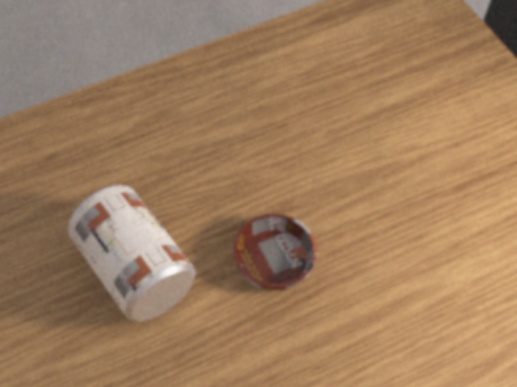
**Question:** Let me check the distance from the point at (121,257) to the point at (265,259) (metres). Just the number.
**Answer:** 0.149

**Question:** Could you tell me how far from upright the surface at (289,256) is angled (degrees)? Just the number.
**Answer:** 90

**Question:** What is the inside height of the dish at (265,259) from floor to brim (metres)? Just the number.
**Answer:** 0.018

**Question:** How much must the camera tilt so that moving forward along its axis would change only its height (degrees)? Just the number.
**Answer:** 33

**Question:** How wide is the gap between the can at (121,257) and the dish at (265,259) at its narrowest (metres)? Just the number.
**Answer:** 0.043

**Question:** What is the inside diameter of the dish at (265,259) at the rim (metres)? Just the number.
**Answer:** 0.073

